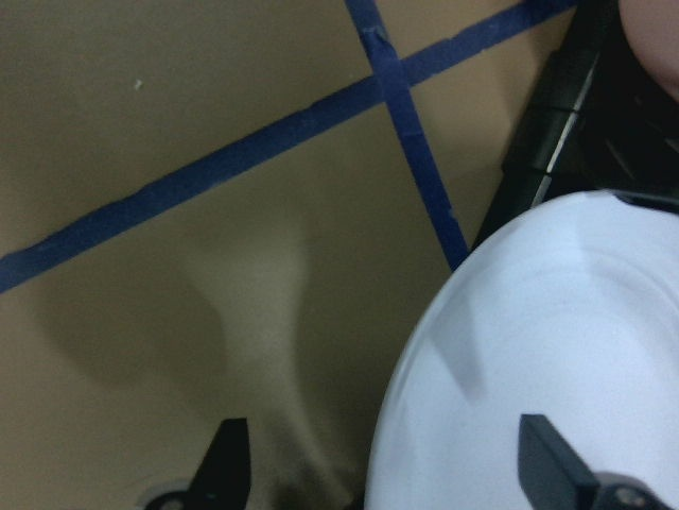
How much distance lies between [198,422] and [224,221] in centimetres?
7.7

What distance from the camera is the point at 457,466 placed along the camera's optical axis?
18.3 cm

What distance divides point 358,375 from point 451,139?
0.10m

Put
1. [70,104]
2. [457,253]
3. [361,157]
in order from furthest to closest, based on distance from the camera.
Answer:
1. [457,253]
2. [361,157]
3. [70,104]

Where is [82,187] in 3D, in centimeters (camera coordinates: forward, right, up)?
(16.2, -8.7, 2.2)

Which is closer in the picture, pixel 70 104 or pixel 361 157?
pixel 70 104

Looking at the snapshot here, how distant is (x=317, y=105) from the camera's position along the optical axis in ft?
0.58

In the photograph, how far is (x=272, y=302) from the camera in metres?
0.18

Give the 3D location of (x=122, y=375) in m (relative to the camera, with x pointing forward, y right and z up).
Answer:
(0.177, -0.081, -0.043)

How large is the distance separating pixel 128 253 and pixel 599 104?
18.5 cm

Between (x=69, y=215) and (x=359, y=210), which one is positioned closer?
(x=69, y=215)

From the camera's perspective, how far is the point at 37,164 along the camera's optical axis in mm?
157

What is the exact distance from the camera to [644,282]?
0.20 meters

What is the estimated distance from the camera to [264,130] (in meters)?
0.17

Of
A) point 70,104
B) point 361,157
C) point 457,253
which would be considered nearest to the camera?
point 70,104

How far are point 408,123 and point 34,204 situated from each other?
0.432 feet

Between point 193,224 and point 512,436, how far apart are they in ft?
0.48

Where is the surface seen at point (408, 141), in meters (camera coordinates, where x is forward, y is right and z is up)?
(0.189, 0.023, 0.043)

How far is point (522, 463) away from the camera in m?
0.14

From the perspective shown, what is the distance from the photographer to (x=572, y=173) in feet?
0.66

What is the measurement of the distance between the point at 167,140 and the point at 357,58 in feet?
0.24

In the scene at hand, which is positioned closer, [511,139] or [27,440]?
[27,440]

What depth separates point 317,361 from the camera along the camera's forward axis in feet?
0.64
